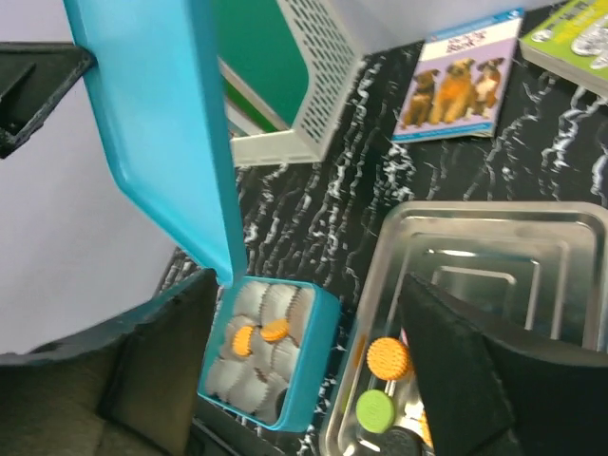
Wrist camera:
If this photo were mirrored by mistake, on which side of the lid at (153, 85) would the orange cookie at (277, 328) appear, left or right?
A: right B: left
B: left
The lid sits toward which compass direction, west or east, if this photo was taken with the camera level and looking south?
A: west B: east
B: east
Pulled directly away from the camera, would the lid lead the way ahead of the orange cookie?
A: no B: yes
A: no
